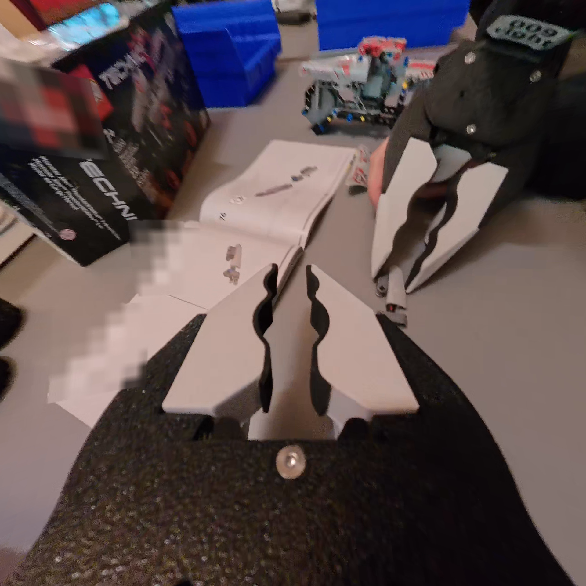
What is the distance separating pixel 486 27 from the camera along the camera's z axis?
145mm

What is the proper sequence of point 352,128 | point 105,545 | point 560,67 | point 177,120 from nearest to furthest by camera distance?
point 105,545
point 560,67
point 177,120
point 352,128

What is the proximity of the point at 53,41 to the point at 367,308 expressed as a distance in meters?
0.337

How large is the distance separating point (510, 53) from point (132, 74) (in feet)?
1.024

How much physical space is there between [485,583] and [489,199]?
20.0cm

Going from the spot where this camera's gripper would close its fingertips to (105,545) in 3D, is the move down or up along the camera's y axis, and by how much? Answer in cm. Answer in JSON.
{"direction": "down", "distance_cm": 5.5}

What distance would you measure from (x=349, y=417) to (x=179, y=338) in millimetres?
60

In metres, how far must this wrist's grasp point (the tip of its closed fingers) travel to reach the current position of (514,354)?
0.160

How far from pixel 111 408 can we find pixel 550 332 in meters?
0.250

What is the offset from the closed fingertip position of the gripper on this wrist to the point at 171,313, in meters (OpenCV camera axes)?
(-0.105, 0.032, 0.058)

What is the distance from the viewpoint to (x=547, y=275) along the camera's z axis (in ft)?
0.643

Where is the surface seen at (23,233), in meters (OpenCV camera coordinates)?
(-0.324, -0.071, 0.296)

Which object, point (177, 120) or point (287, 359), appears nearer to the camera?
point (287, 359)

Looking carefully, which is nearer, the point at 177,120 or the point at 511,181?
the point at 511,181

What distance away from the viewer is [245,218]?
25.6cm

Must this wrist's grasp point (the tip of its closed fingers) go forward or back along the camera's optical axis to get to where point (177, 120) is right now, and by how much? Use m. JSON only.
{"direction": "forward", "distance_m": 0.166}

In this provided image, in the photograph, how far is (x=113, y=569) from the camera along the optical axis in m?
0.038

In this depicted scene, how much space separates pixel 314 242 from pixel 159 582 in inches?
9.11

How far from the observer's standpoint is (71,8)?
4.288 feet

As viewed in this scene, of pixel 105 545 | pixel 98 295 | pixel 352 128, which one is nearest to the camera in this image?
pixel 105 545

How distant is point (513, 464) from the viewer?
0.440 feet

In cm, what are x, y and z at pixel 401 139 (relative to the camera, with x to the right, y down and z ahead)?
(7.7, -10.9, 17.4)

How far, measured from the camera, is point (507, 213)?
0.237 metres

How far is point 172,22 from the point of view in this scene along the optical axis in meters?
0.317

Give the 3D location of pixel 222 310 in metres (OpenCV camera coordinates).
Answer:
(-0.028, 0.007, 0.098)

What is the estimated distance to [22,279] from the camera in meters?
0.257

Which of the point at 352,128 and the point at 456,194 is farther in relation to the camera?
the point at 352,128
